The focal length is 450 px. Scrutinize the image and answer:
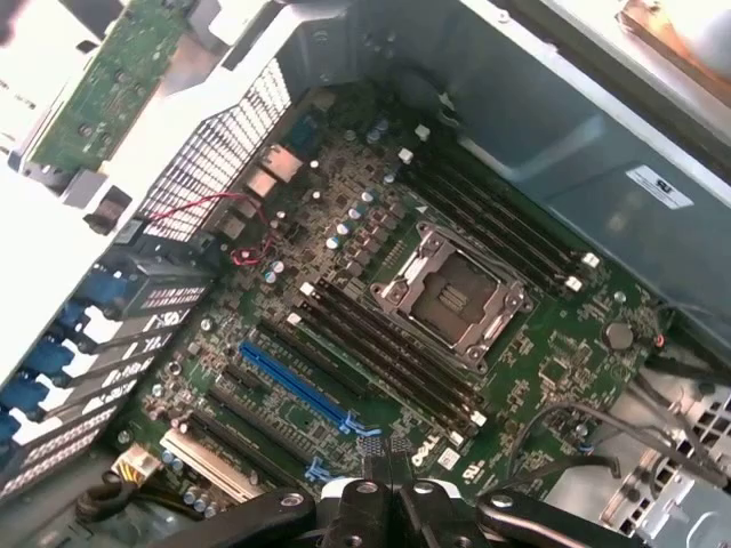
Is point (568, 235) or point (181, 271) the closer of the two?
point (181, 271)

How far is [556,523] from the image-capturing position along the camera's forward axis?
8.2 cm

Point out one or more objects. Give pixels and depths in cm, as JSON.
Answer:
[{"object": "CPU socket", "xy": [447, 291], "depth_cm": 32.7}]

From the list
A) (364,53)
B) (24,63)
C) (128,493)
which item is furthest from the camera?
(24,63)

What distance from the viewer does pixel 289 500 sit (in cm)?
8.9

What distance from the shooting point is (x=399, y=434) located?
32.7 centimetres

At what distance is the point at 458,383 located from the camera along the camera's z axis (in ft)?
1.06

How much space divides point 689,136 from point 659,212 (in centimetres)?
6.9

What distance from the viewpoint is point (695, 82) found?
0.36 meters

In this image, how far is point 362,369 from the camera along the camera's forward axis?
0.30m

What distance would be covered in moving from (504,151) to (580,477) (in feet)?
0.83

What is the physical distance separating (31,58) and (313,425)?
0.34 metres

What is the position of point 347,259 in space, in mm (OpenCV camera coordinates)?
(-12, -14, 327)

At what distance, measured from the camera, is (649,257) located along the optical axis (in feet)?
0.95

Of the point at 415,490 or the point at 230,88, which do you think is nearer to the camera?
the point at 415,490

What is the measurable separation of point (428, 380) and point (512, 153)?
0.547ft

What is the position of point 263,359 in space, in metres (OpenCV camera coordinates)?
(-0.071, 0.056, 0.316)

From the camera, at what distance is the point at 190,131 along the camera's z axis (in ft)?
0.57
